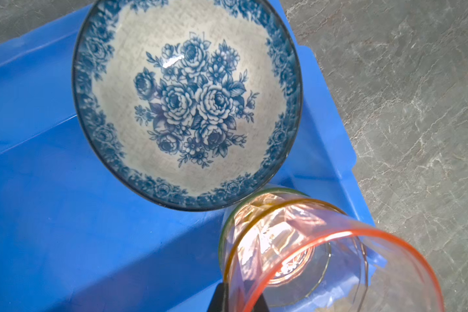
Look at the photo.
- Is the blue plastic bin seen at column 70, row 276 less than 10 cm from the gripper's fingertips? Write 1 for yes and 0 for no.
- 0
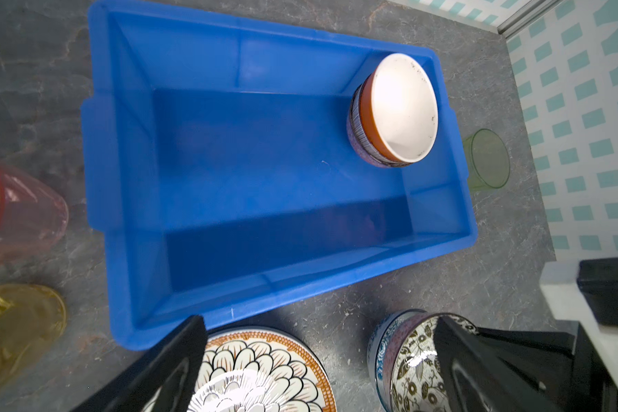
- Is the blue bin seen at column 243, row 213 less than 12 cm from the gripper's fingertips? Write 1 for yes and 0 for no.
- 0
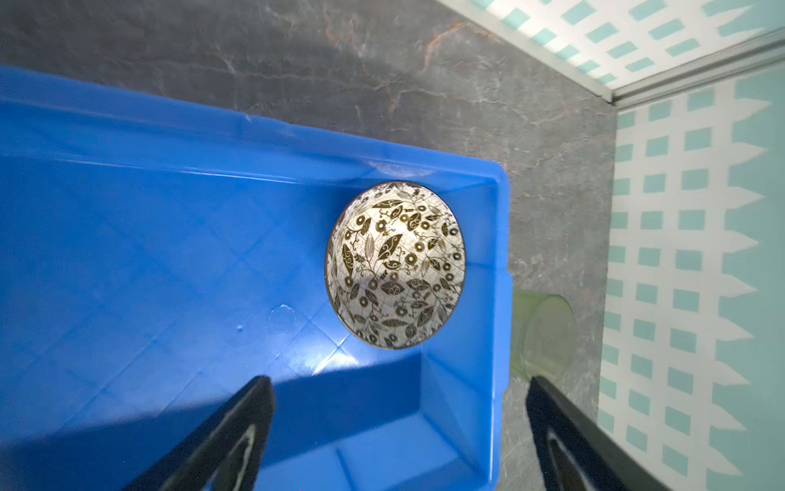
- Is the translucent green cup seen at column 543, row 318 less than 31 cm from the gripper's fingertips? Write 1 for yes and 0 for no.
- 1
